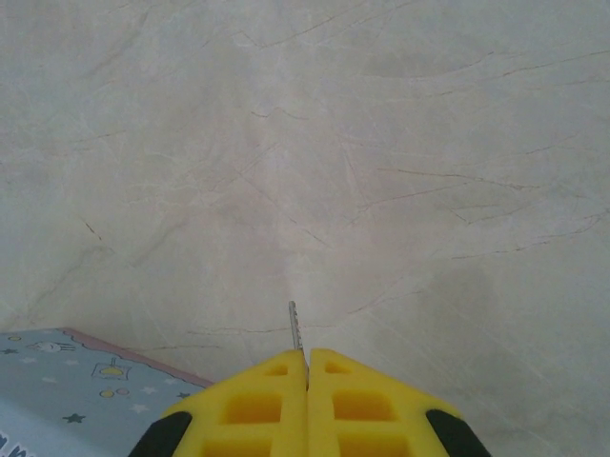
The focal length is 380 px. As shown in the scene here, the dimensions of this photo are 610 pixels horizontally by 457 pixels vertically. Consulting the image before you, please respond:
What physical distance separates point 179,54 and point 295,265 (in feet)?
0.478

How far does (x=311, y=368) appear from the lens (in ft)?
0.260

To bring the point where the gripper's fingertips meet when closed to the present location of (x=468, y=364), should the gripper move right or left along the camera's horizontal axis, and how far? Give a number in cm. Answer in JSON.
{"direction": "right", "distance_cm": 6.1}

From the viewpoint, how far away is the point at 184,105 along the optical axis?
0.210 m

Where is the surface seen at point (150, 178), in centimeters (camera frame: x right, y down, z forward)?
(-8.5, -2.9, 21.0)

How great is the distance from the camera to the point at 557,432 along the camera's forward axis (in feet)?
0.410

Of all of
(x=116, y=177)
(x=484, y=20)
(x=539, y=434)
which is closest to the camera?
(x=539, y=434)

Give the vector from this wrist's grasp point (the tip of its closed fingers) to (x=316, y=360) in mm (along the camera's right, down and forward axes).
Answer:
(2, -6, -9)

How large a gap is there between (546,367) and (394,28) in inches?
6.05

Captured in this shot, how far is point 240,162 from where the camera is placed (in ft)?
0.622

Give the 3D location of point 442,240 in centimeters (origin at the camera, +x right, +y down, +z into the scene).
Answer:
(5.7, 0.4, 14.9)

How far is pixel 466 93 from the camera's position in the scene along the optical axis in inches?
6.09

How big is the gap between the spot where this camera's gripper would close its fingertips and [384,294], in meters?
0.069

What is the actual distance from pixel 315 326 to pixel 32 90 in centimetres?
26.3

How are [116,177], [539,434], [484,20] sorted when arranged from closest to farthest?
[539,434]
[484,20]
[116,177]

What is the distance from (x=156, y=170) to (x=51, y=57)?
0.142m

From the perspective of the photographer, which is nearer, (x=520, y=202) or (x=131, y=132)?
(x=520, y=202)

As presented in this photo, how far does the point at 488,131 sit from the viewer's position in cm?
14.9

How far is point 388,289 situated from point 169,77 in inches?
6.81

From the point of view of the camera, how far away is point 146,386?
0.489ft

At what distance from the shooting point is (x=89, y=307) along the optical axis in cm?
21.0

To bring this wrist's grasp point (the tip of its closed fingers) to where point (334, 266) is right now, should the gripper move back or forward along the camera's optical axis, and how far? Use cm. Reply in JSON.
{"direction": "forward", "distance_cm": 7.0}

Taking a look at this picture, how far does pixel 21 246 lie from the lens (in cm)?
24.0

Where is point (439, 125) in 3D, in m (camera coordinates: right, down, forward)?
(0.059, -0.044, 0.157)

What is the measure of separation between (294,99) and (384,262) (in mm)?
91

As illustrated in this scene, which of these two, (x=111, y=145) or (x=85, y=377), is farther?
(x=111, y=145)

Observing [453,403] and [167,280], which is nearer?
[453,403]
